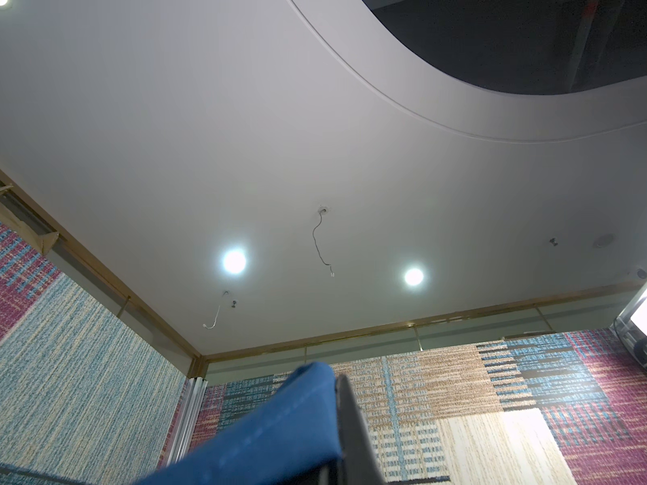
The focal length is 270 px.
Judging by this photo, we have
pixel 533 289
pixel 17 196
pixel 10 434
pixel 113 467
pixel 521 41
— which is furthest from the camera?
pixel 533 289

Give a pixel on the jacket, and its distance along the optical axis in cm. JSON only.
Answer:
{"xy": [280, 433], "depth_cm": 6.5}

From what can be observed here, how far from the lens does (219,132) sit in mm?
1444

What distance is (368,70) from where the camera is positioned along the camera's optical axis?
1.264 m

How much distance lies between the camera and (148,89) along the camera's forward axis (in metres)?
1.312

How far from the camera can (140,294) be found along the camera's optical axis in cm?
226.5

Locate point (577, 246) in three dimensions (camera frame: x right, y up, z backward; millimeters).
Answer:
(1930, -26, -1995)

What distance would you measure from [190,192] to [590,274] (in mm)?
3136

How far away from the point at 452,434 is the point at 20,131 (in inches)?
87.11

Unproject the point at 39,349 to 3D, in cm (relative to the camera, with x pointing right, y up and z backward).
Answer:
(-41.9, -14.8, -42.1)

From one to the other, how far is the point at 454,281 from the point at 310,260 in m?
1.219

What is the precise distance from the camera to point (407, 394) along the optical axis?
593 millimetres

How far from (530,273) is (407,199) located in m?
1.356

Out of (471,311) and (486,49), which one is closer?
(486,49)

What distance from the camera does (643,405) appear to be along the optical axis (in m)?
0.493

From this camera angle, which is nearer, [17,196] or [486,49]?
[486,49]

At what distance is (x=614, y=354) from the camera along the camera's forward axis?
55.6 centimetres

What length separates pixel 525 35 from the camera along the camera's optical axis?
4.909ft
